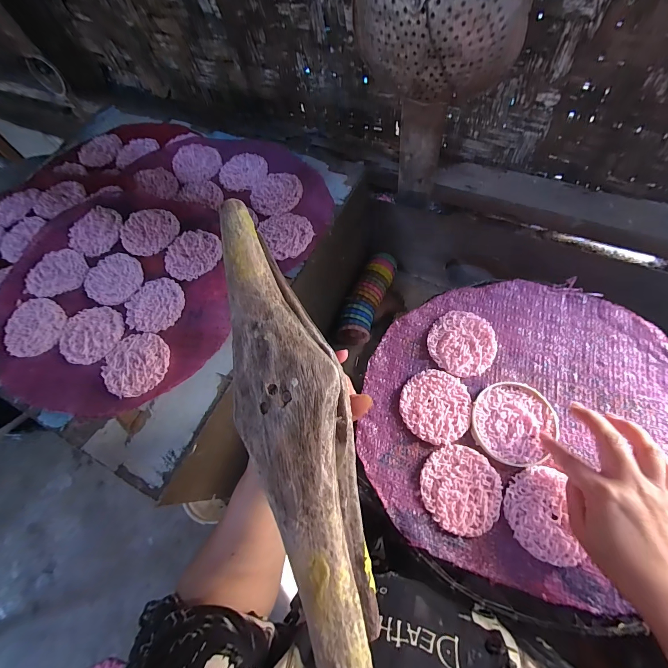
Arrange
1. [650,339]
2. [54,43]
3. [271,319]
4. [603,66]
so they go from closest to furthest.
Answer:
[271,319] → [650,339] → [603,66] → [54,43]

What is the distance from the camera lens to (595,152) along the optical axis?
514 millimetres

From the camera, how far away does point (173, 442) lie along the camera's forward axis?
1.184 ft

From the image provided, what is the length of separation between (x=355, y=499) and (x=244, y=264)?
0.168 metres

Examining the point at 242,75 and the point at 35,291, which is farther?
the point at 242,75

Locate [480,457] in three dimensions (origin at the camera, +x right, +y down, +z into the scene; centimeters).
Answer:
(15.5, 13.0, 33.8)

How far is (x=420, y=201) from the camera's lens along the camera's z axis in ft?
1.836

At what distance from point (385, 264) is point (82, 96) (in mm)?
923

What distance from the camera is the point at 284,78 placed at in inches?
25.80

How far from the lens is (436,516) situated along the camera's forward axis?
1.048 feet

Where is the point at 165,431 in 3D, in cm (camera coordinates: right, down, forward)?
(-18.7, 10.8, 36.7)

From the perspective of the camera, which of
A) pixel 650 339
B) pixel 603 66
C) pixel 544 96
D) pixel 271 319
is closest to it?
pixel 271 319

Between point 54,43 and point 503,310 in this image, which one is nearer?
point 503,310

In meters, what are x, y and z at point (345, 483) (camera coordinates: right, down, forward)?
(0.007, 0.089, 0.193)

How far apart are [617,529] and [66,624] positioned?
1638 millimetres

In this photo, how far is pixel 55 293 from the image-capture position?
1.486 ft

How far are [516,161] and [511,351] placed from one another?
407 millimetres

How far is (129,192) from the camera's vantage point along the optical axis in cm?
50.6

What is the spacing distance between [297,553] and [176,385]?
28.4 centimetres

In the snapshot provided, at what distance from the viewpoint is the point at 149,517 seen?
1.262 metres

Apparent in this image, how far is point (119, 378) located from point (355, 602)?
14.15 inches

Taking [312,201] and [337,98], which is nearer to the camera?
[312,201]

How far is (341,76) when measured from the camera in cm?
59.9
